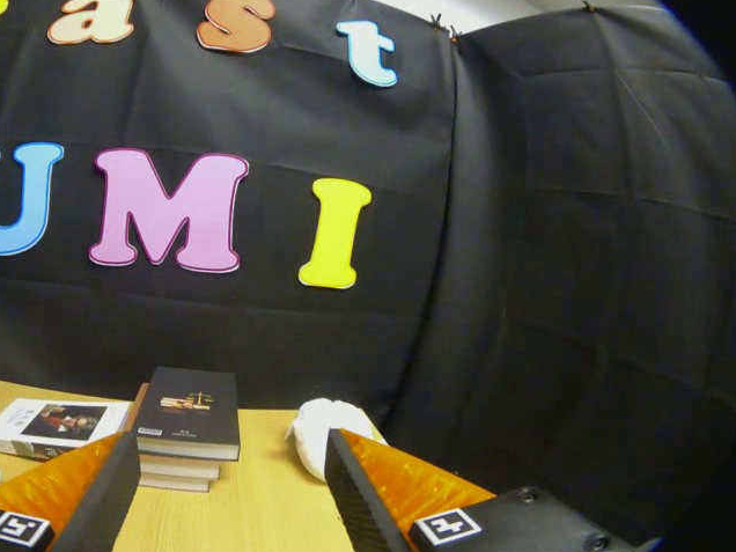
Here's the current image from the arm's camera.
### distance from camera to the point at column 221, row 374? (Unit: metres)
0.684

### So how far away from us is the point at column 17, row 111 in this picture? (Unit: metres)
0.546

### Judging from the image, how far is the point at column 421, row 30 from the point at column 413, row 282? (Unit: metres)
0.982

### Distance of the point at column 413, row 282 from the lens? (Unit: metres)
1.114

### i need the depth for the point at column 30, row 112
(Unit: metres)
0.565

